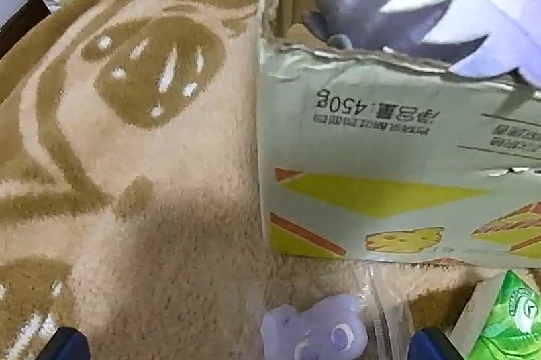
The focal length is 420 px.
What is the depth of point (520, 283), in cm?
12.8
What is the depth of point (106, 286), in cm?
17.3
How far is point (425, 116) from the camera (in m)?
0.077
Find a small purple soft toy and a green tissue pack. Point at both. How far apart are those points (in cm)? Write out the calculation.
Small purple soft toy: at (313, 342), depth ≈ 14.5 cm
Green tissue pack: at (510, 334), depth ≈ 12.0 cm
Difference in the image plane ≈ 6.8 cm
Depth difference = 14.5 − 12.0 = 2.5 cm
Straight-line distance = √(difference in the image plane² + depth difference²) = √(6.8² + 2.5²) = 7.2 cm
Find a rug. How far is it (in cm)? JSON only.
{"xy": [88, 192], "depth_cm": 20.6}
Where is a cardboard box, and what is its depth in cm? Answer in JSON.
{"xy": [380, 158], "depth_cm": 9.5}
